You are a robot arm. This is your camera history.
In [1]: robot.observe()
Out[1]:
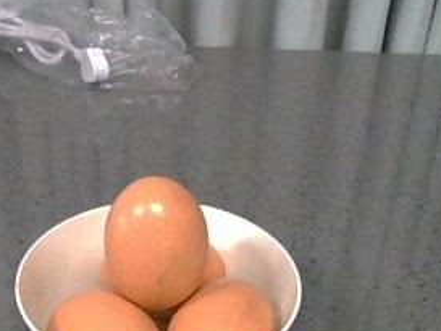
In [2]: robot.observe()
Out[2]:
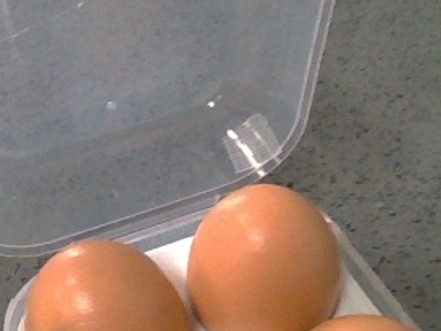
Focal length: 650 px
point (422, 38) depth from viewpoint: 35.7 cm
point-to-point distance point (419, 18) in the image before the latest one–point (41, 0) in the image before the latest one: 40.6 cm
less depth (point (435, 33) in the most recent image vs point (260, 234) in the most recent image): Point (260, 234) in the most recent image
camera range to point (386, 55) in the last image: 34.4 cm
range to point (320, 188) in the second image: 27.0 cm
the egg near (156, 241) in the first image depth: 24.8 cm
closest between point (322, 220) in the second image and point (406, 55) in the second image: Point (322, 220) in the second image
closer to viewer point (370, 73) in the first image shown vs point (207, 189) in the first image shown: Point (207, 189) in the first image shown
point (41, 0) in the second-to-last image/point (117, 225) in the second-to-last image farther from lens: Point (41, 0) in the second-to-last image
